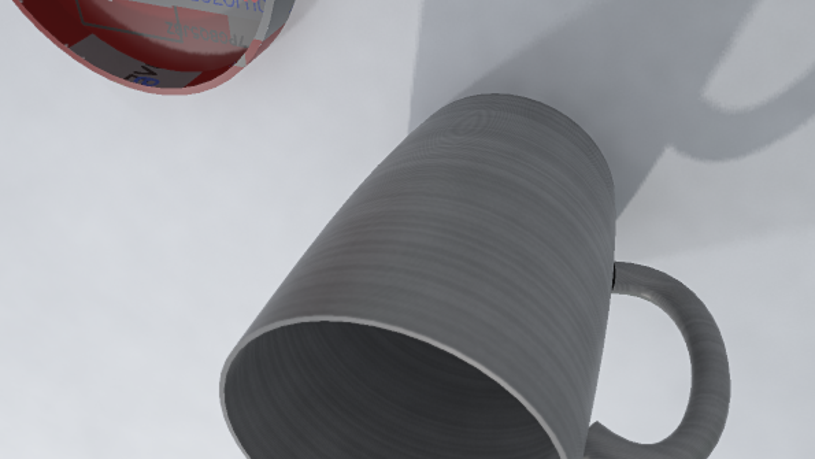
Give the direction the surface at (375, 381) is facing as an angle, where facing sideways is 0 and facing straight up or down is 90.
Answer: 2 degrees
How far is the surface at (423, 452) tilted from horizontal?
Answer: 89 degrees
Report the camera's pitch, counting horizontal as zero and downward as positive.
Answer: 49 degrees
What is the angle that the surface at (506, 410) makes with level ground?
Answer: 88 degrees
